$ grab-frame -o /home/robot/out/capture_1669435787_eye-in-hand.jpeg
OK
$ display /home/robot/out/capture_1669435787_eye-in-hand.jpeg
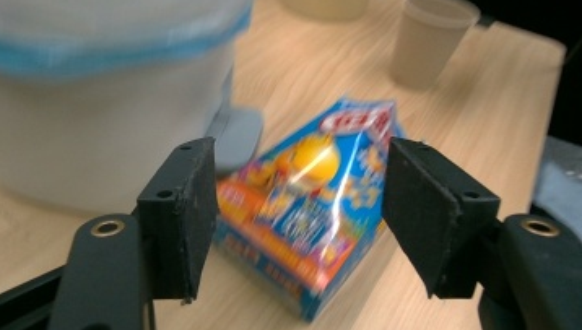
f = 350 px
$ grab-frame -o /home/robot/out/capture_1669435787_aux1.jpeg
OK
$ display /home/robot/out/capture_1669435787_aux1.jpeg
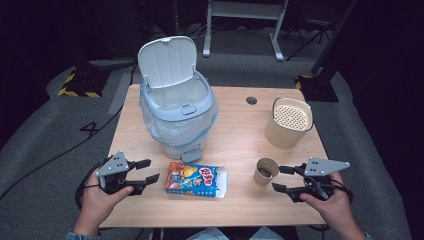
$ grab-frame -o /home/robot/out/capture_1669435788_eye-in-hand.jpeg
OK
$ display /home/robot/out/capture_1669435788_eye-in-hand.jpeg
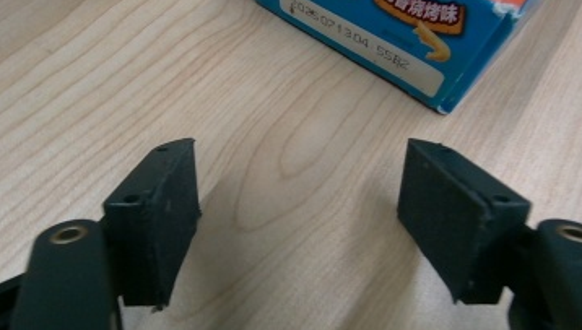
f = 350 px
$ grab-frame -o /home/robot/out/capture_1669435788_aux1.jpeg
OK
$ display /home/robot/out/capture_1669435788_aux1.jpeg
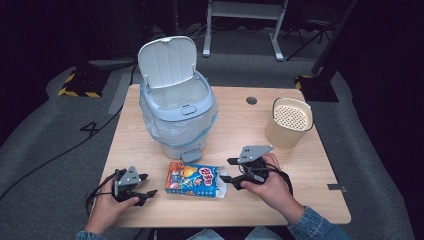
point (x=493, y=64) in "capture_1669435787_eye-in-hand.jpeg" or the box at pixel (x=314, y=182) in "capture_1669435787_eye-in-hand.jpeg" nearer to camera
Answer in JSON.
{"answer": "box at pixel (x=314, y=182) in \"capture_1669435787_eye-in-hand.jpeg\""}
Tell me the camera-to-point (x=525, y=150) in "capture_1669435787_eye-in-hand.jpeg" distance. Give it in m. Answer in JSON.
{"answer_m": 0.356}
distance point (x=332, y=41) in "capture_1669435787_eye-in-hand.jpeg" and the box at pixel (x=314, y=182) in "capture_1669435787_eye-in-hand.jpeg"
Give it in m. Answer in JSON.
{"answer_m": 0.312}
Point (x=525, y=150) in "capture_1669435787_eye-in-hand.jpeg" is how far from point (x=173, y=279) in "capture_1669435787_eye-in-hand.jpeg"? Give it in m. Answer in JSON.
{"answer_m": 0.380}
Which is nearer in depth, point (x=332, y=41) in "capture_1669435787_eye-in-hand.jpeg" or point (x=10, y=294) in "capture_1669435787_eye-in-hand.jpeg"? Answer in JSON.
{"answer": "point (x=10, y=294) in \"capture_1669435787_eye-in-hand.jpeg\""}
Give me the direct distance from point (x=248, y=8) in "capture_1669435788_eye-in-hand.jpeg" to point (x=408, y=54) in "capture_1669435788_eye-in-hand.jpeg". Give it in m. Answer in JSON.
{"answer_m": 0.070}
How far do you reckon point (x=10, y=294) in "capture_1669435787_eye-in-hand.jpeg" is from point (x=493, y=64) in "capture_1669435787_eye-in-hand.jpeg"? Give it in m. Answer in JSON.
{"answer_m": 0.551}
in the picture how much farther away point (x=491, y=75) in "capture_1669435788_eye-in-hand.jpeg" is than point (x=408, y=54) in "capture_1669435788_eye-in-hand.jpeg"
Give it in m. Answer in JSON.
{"answer_m": 0.020}
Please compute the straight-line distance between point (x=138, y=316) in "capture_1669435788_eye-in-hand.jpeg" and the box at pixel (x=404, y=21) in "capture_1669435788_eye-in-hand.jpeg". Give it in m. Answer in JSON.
{"answer_m": 0.112}
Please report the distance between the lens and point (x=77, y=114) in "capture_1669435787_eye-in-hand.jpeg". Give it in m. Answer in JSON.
{"answer_m": 0.165}
